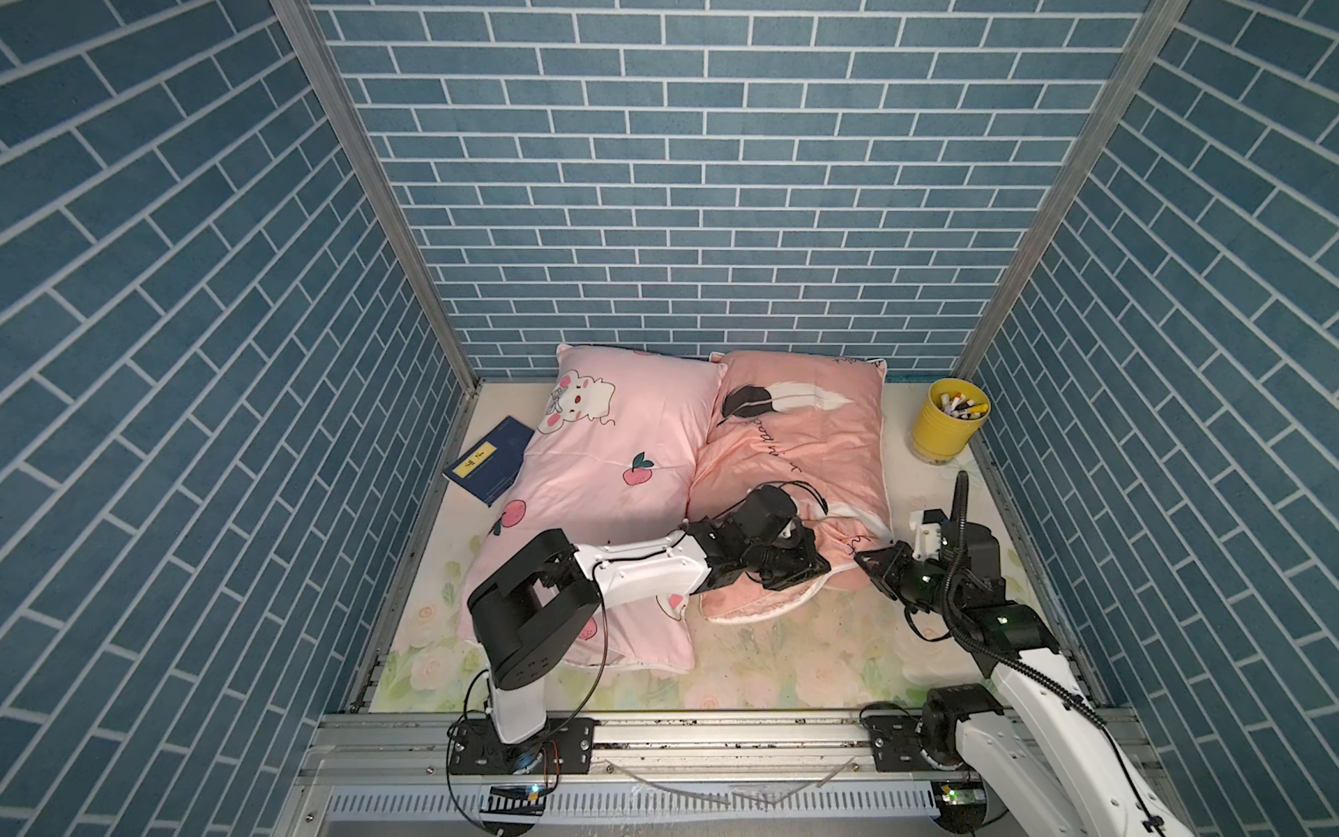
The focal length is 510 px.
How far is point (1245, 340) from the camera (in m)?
0.615
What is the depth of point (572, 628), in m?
0.467
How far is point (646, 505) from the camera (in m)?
0.889
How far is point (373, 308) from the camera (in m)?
0.902
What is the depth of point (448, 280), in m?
1.058
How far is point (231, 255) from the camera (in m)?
0.624
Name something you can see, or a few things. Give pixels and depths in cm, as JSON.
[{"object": "yellow pen cup", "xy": [952, 413], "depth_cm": 99.0}]
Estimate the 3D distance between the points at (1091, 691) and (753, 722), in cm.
56.9
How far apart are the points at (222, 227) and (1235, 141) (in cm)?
123.0
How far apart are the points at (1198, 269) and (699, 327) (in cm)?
81.0
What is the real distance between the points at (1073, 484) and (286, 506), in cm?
124.1
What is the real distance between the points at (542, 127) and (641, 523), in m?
0.667
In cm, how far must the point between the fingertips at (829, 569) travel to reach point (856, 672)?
17.9
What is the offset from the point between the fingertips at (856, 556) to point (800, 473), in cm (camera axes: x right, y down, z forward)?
-6.2, -11.9, 13.0
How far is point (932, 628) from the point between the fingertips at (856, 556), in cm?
20.4
